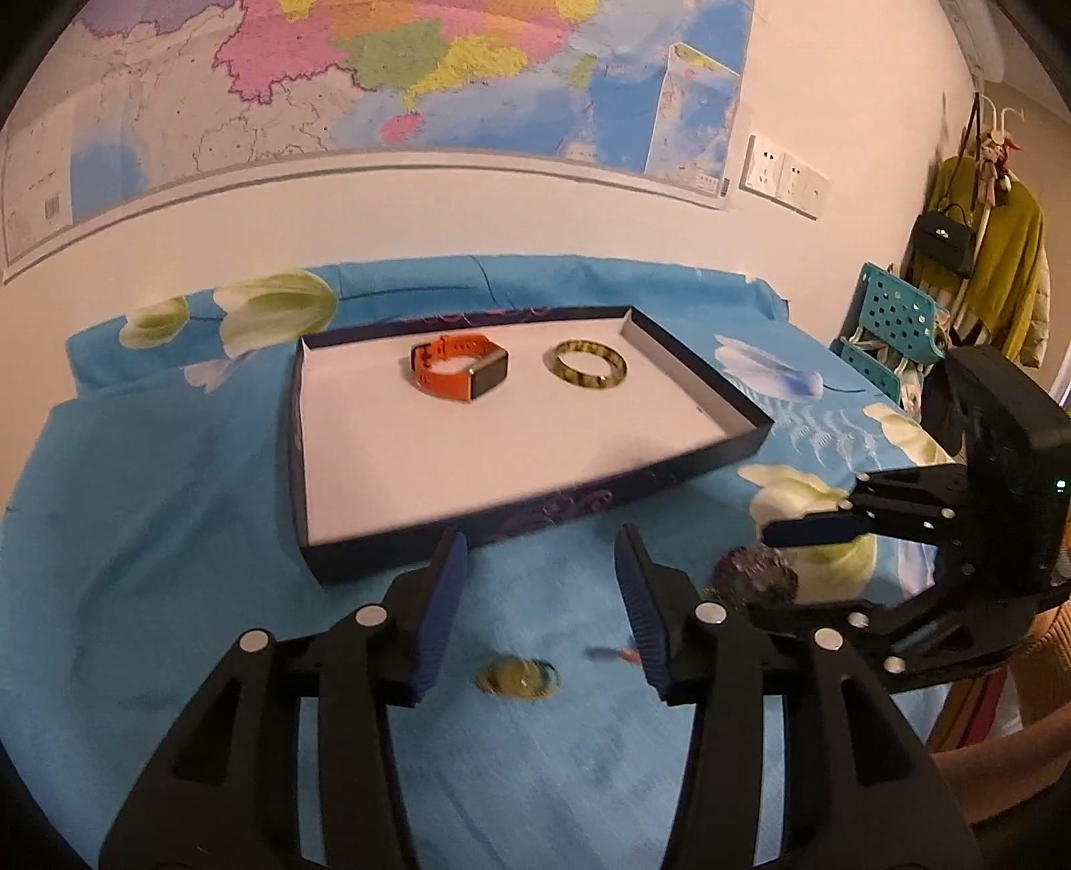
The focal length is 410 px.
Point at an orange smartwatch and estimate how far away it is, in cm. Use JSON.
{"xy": [466, 385], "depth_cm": 26.1}
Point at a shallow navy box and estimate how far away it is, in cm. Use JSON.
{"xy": [392, 463], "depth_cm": 22.0}
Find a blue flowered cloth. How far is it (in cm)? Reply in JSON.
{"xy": [589, 768], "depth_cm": 11.5}
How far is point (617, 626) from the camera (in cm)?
16.7
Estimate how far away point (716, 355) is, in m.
0.397
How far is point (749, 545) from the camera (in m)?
0.209
